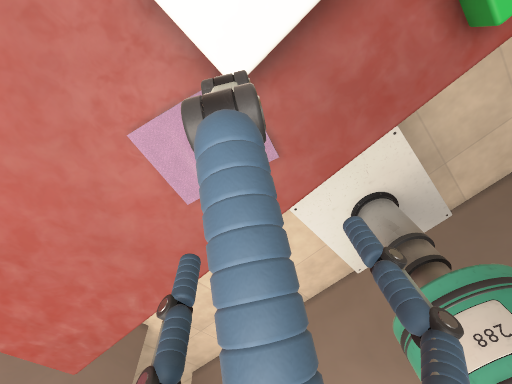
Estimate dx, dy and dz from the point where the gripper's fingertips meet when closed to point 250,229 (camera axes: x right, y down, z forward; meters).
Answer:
(-0.004, -0.001, -0.132)

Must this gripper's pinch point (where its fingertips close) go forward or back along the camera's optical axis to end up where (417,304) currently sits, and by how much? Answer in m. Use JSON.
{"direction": "back", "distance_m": 0.051}

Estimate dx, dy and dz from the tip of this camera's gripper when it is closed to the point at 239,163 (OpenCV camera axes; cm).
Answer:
(-0.6, -1.3, -12.7)

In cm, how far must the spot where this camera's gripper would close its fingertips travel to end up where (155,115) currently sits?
28.7

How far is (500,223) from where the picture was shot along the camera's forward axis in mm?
1299

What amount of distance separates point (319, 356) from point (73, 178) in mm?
1617

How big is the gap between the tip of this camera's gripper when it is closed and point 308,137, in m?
0.28

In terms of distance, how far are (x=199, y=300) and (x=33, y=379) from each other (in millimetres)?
853

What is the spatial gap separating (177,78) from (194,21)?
11.7 cm

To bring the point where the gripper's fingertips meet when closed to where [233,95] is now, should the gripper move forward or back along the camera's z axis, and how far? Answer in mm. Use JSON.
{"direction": "back", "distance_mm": 116}

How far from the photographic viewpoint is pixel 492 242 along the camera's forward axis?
127.2cm

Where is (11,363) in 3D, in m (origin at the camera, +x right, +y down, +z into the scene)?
(-1.123, 0.788, 1.185)

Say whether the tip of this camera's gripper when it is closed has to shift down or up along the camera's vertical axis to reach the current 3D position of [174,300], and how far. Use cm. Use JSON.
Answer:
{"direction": "down", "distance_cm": 6.0}

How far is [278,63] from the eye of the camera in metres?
0.36

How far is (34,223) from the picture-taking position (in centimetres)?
46.2

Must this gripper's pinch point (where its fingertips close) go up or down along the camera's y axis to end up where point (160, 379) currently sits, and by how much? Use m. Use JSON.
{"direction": "down", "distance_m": 0.083}

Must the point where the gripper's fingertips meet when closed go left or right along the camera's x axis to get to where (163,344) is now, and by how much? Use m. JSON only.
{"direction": "left", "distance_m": 0.052}

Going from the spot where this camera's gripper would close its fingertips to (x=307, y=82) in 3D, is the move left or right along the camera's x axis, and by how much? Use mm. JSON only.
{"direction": "right", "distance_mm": 73}

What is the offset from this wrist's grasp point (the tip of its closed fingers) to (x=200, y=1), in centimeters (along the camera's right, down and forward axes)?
(-5.7, -19.2, 7.4)

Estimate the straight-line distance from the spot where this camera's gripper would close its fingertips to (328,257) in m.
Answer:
1.57
